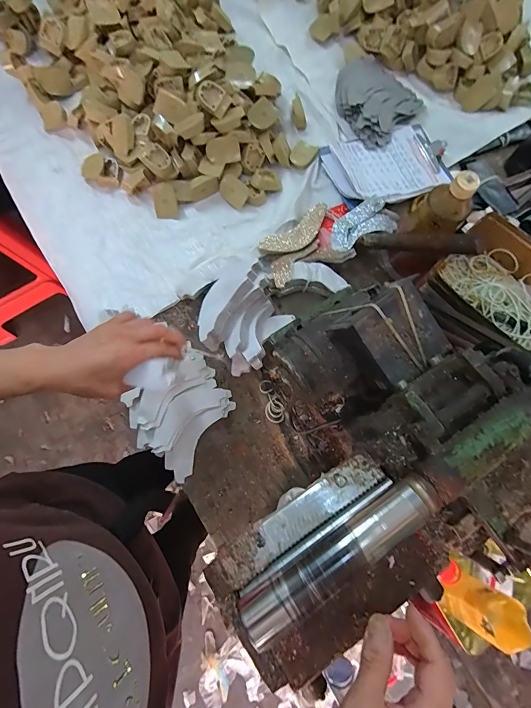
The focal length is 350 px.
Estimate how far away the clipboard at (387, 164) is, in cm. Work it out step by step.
Edges: (327, 175), (443, 146)
Actual span ≈ 21.9 cm
Span in the image = sqrt((443 - 327)^2 + (175 - 146)^2) = 120 px
Depth = focal length * actual span / span in the image = 350 * 21.9 / 120 = 63.9 cm
